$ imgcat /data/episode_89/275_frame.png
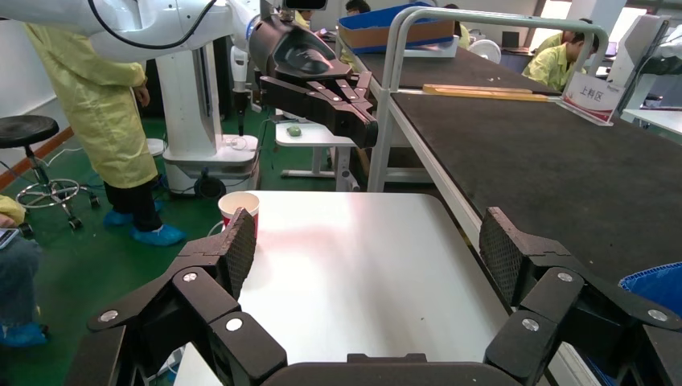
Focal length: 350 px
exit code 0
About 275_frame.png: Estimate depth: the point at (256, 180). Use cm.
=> 221.0 cm.
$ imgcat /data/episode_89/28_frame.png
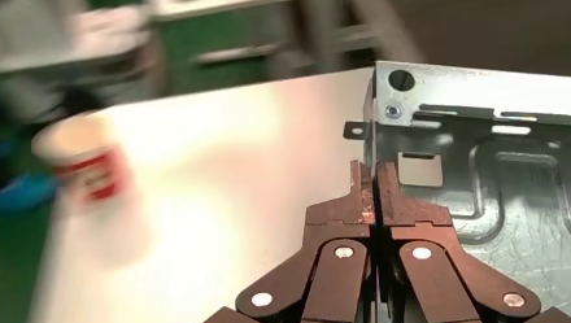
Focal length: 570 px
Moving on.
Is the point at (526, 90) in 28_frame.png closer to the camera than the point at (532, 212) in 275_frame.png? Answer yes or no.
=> Yes.
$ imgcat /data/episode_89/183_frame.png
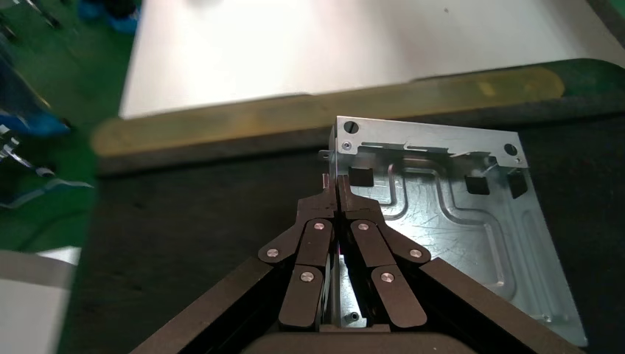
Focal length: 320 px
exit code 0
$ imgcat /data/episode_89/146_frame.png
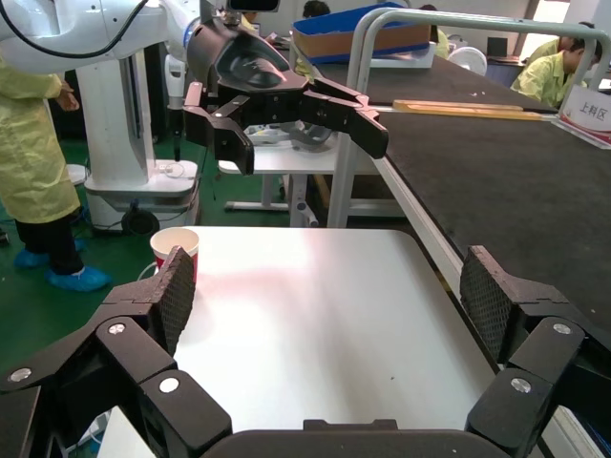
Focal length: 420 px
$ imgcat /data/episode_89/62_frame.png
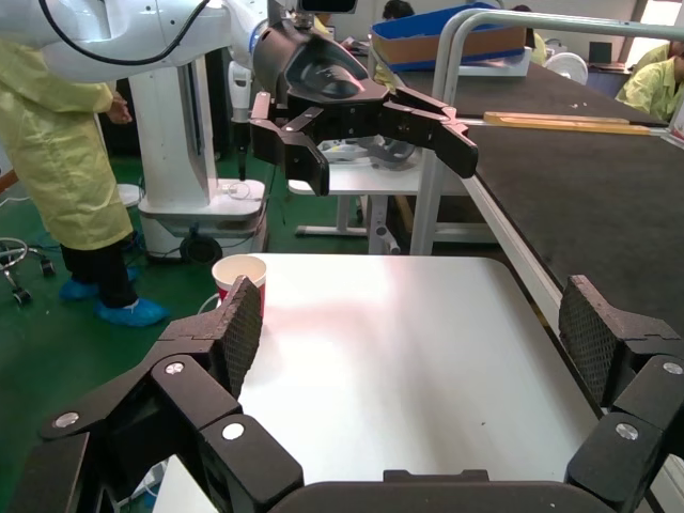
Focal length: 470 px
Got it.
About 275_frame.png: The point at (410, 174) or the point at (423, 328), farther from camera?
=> The point at (410, 174).
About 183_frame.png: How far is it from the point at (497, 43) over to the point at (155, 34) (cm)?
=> 36.9 cm.
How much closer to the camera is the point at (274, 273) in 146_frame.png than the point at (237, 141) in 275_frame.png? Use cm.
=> 144.5 cm.
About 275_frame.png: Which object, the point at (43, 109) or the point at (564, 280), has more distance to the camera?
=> The point at (43, 109).
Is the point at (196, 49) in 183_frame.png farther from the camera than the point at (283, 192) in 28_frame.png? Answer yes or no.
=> No.
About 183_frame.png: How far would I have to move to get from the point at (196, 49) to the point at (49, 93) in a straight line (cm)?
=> 136.4 cm.
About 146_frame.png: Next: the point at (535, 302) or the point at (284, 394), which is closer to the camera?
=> The point at (535, 302).
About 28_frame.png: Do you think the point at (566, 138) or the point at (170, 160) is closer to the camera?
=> The point at (566, 138).
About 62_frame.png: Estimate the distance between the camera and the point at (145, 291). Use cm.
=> 208.1 cm.
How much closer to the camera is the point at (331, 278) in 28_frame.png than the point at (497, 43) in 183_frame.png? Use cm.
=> 21.8 cm.
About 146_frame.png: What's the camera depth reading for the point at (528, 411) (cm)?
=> 7.2 cm.
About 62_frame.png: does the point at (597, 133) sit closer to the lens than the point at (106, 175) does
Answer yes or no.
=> Yes.
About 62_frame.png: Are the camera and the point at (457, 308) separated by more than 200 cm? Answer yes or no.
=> No.
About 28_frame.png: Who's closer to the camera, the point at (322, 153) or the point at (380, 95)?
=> The point at (380, 95).
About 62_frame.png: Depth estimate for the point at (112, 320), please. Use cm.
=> 185.3 cm.
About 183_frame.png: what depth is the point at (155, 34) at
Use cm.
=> 36.2 cm.
